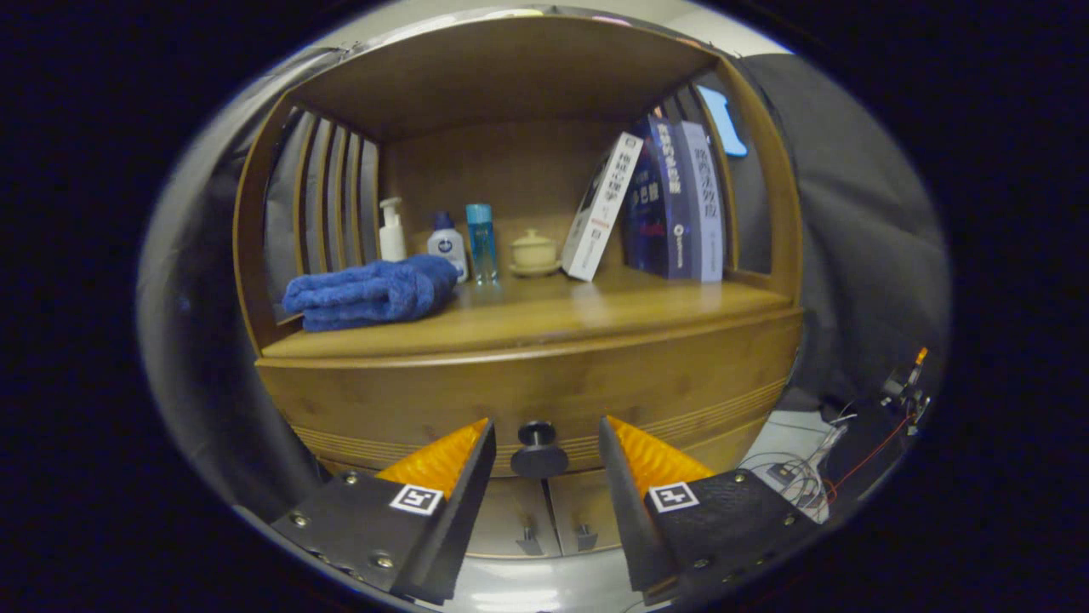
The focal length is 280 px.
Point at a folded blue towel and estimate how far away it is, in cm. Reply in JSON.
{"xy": [369, 294], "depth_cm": 20.8}
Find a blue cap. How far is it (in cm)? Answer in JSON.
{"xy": [442, 220], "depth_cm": 41.6}
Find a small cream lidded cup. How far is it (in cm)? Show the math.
Location: (535, 253)
Endpoints: (511, 252), (557, 252)
Size in pixels = 557 − 511 = 46 px
Real size ≈ 7.0 cm
Distance from the camera = focal length × real size ÷ size in pixels = 280 × 7.0 ÷ 46 = 42.6 cm
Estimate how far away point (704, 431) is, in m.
0.223
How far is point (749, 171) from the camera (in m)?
0.523
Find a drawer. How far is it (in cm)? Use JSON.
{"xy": [527, 397], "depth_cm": 18.3}
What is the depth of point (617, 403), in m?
0.195
